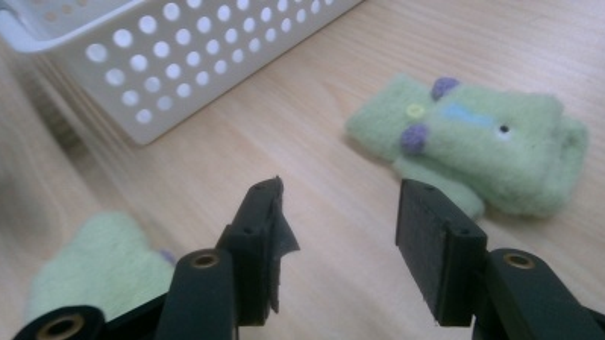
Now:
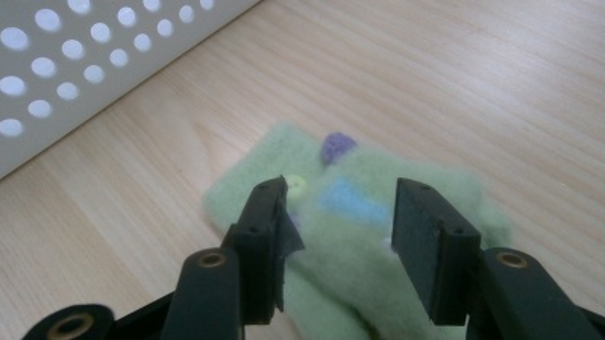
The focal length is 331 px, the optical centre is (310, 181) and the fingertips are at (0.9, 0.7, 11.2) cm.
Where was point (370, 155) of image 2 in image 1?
[473, 88]
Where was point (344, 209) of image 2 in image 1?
[460, 118]
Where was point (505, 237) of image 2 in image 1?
[584, 137]
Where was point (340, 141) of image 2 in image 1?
[448, 81]
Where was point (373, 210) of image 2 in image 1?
[481, 120]
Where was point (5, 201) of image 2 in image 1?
[189, 133]
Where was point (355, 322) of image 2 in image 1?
[473, 193]
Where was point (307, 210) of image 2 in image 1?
[431, 122]
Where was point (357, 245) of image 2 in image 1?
[474, 135]
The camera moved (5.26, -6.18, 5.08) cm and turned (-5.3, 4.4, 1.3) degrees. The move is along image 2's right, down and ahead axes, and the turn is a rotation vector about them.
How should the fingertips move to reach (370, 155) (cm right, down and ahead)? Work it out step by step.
Same point in image 1: (473, 88)
Lens distortion: small
Corrected for the turn = (473, 88) rotated by (5.3, -4.4, -1.3) degrees = (444, 54)
Disparity in y = 54 - 155 = -101 px
Pixels from centre = 54 - 181 = -127 px
Depth = (focal length * move down - pixels from centre * move ahead) / disparity = (331 * (-6.18) - (-127) * 5.08) / (-101) = (-2045.58 - (-645.16)) / (-101) = -1400.42 / (-101) = 13.9 cm
Right of the camera = (x - centre x) * depth / focal length = (370 - 310) * 13.9 / 331 = 2.5 cm
Down from the camera = (y - centre y) * depth / focal length = (155 - 181) * 13.9 / 331 = -1.1 cm
From the fingertips = (right, down, depth) - fingertips = (2.5, -1.1, 13.9) - (0.9, 0.7, 11.2) = (1.6, -1.8, 2.7) cm
Between the fingers? no
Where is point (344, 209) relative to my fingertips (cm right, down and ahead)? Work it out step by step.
Same point in image 1: (460, 118)
Lens distortion: small
Corrected for the turn = (460, 118) rotated by (5.3, -4.4, -1.3) degrees = (431, 85)
Disparity in y = 85 - 209 = -124 px
Pixels from centre = 85 - 181 = -96 px
Depth = (focal length * move down - pixels from centre * move ahead) / disparity = (331 * (-6.18) - (-96) * 5.08) / (-124) = (-2045.58 - (-487.68)) / (-124) = -1557.9 / (-124) = 12.6 cm
Right of the camera = (x - centre x) * depth / focal length = (344 - 310) * 12.6 / 331 = 1.3 cm
Down from the camera = (y - centre y) * depth / focal length = (209 - 181) * 12.6 / 331 = 1.1 cm
From the fingertips = (right, down, depth) - fingertips = (1.3, 1.1, 12.6) - (0.9, 0.7, 11.2) = (0.4, 0.4, 1.4) cm
Between the fingers? maybe
